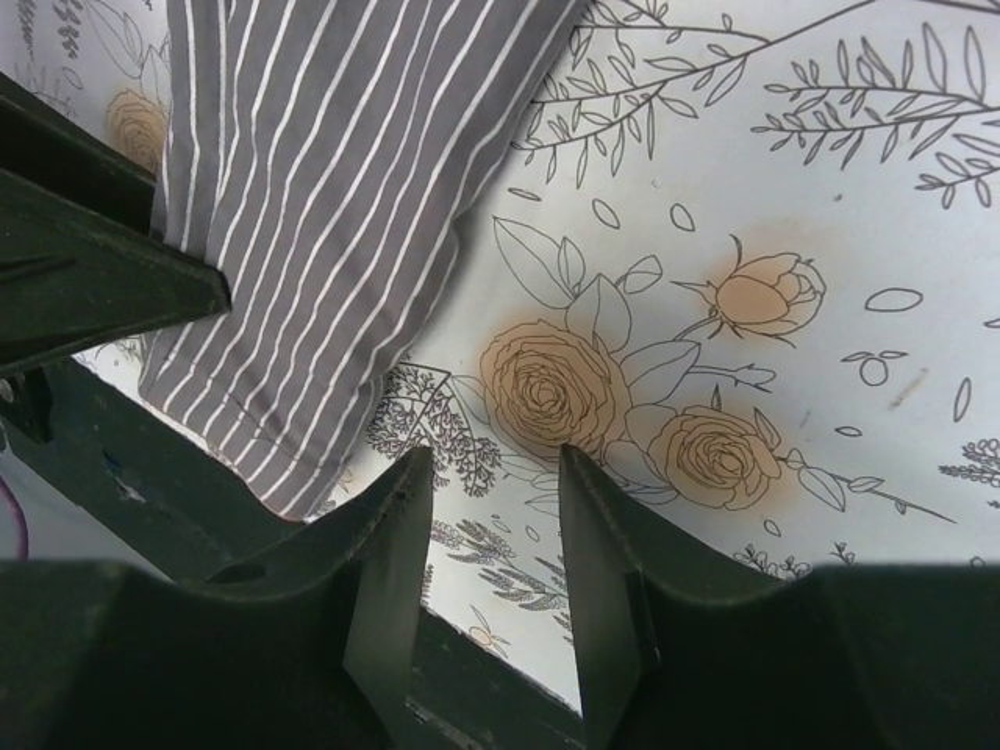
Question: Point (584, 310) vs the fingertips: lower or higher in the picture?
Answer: Higher.

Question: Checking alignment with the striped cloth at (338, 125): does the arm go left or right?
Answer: Left.

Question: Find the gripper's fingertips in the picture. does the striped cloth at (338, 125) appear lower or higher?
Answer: Higher.

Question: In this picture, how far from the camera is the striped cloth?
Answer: 13.4 cm.

